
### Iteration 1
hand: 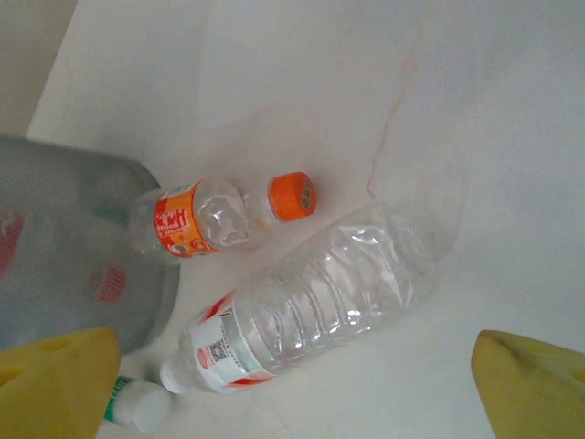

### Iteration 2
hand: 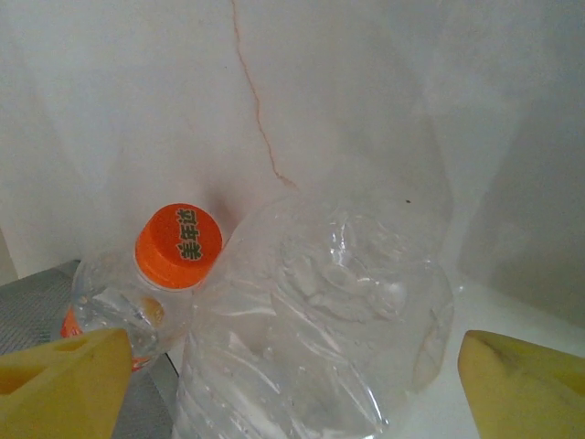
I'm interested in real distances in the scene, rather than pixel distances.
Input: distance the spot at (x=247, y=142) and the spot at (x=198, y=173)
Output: ~0.035 meters
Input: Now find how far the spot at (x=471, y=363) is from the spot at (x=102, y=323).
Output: ~0.131 meters
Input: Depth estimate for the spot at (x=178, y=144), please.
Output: ~0.159 meters
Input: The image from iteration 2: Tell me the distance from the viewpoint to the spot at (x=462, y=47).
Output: ~0.081 meters
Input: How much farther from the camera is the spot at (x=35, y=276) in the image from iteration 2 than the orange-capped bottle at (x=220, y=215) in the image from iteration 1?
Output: 0.045 meters
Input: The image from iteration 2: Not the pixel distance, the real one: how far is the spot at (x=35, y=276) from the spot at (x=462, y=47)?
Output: ~0.322 meters
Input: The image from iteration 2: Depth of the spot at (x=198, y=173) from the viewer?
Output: ~0.158 meters
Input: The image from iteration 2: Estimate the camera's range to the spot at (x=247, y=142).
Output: ~0.134 meters
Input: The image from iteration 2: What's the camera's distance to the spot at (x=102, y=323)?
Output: ~0.141 meters
